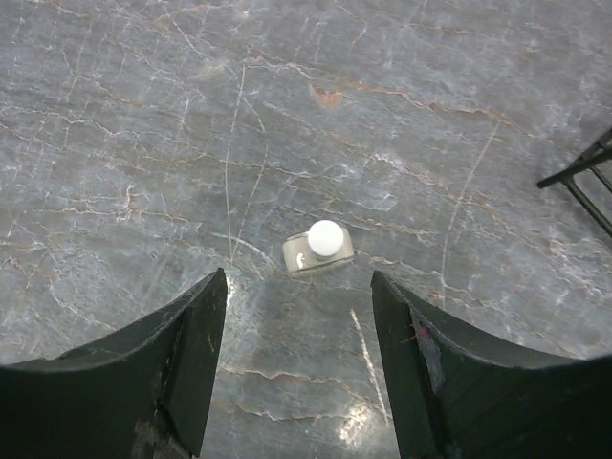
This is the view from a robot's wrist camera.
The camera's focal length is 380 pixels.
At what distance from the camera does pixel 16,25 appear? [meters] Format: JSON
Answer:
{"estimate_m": 0.244}
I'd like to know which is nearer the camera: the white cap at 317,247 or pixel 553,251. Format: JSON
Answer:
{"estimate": "white cap at 317,247"}
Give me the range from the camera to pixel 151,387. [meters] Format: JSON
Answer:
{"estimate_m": 0.077}
